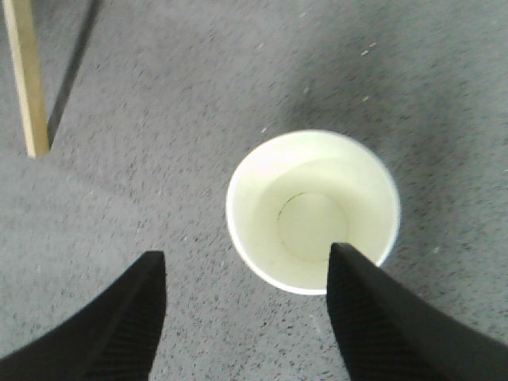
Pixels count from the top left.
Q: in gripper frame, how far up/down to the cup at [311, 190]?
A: You'd move 5.6 cm down.
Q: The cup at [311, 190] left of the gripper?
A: No.
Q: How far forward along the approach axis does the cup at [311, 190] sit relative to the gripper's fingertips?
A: 18.8 cm more.
